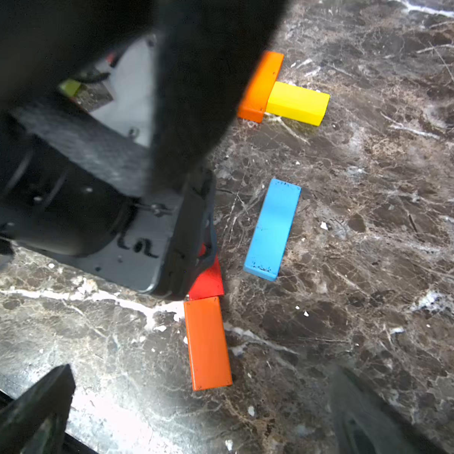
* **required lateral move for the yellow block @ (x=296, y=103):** Right
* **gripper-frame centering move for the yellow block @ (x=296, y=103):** Right 10.3 centimetres, then up 8.3 centimetres
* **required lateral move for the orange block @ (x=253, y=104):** Right
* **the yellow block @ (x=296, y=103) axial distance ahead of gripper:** 24.0 centimetres
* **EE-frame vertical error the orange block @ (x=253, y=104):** Up 8.1 centimetres
